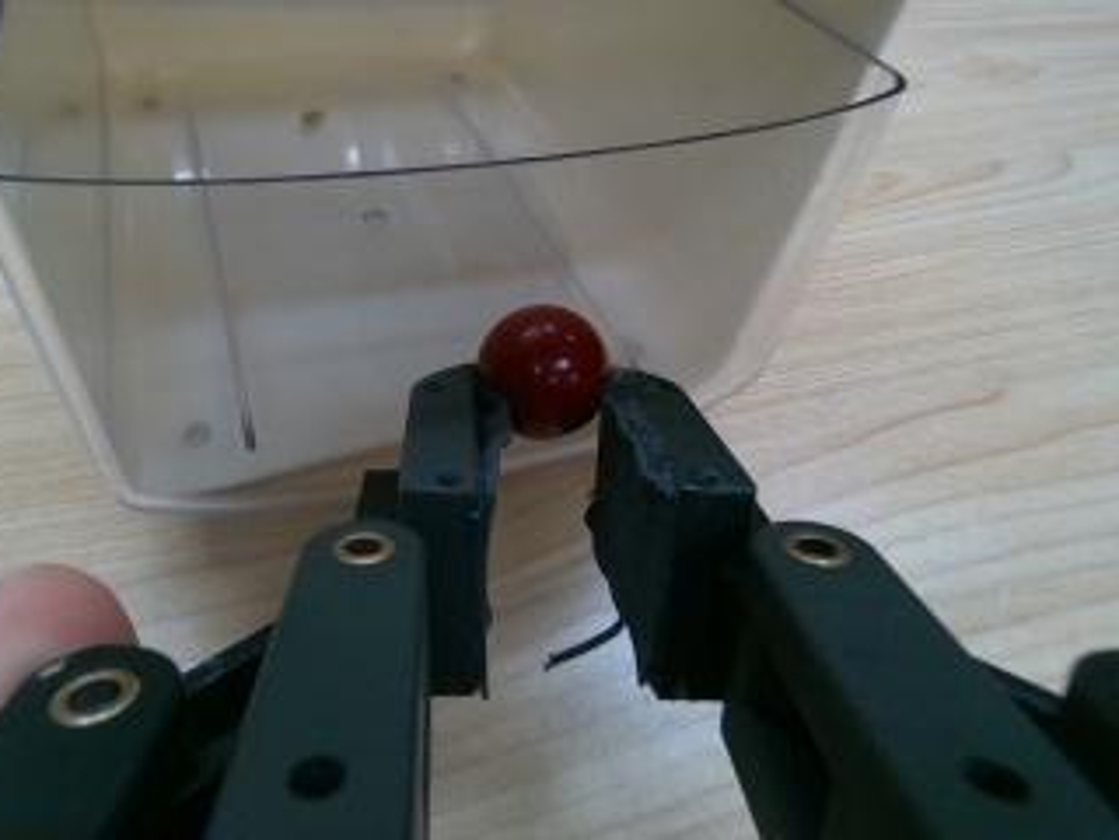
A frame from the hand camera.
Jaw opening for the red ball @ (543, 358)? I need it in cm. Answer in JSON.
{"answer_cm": 1.7}
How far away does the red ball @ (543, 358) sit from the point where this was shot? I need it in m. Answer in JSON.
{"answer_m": 0.105}
